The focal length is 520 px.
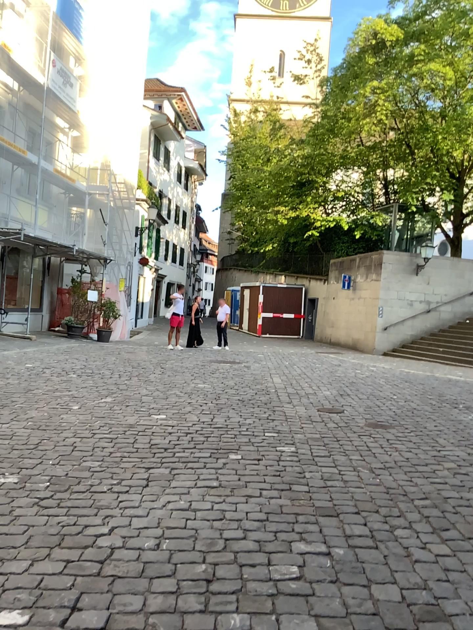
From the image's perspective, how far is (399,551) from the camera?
9.14ft

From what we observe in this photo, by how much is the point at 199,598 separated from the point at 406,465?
2.61 m

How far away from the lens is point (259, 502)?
3.37 m

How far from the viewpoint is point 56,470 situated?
382 cm

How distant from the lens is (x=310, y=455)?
176 inches

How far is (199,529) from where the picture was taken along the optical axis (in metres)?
2.92

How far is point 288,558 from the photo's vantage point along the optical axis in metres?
2.63

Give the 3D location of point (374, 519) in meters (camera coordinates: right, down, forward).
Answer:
(0.85, 1.29, 3.20)

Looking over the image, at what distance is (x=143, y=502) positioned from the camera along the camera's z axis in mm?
3279

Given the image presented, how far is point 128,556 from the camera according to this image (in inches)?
102

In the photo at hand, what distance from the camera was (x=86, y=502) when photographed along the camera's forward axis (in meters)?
3.24

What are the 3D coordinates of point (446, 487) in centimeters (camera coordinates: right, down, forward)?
(154, 132, 385)

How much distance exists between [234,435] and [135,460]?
1137mm

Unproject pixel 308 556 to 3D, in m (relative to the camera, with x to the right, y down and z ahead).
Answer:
(0.37, 1.26, 2.67)
